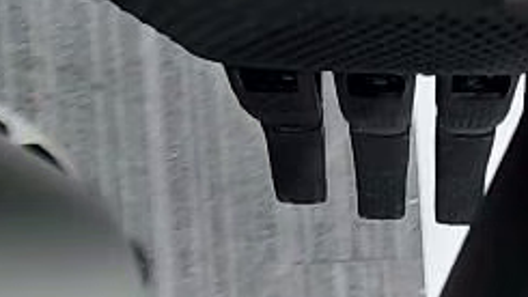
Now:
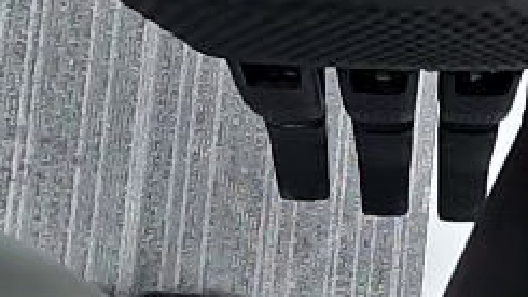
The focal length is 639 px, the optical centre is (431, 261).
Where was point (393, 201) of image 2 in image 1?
on the gripper
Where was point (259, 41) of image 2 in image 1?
on the gripper
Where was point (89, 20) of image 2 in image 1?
out of view
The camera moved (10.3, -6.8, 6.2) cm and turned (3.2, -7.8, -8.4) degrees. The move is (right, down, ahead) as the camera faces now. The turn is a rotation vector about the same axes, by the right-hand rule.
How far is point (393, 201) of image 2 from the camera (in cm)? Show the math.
Match in image 1: it moves with the camera, so can't triangulate
Depth by eye ~ 19.1 cm
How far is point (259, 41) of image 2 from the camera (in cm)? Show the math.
Match in image 1: it moves with the camera, so can't triangulate
Depth by eye ~ 8.1 cm
